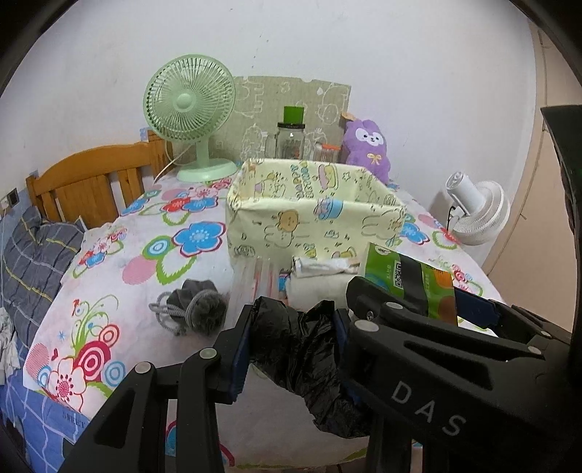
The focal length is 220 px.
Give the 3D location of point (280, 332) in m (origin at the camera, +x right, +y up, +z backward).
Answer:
(-0.006, -0.035, -0.098)

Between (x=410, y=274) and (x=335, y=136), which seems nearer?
(x=410, y=274)

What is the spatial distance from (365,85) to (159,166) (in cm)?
70.8

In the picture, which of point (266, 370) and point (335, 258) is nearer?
point (266, 370)

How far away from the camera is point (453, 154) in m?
0.672

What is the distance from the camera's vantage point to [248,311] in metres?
0.102

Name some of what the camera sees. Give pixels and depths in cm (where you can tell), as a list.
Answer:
- white folded cloth [320,287]: 20.3 cm
- crumpled black plastic bag [302,349]: 9.5 cm
- glass jar [290,140]
- mint-green grille fan [189,113]: 36.9 cm
- gray drawstring pouch [196,306]: 17.9 cm

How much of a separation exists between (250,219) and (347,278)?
11.0cm

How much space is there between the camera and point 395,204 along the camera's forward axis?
0.243 m

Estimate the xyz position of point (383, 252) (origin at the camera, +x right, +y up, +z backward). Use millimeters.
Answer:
(61, 1, -144)

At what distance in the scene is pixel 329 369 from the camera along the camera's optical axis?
88 mm

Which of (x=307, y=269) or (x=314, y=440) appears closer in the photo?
(x=314, y=440)

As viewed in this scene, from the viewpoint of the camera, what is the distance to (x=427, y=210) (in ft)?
2.725

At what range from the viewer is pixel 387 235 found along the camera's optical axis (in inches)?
9.62

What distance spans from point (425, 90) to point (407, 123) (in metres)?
0.162

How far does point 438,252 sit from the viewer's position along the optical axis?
338 millimetres

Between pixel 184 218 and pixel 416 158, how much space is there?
0.787 meters

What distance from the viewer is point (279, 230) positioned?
0.735 ft
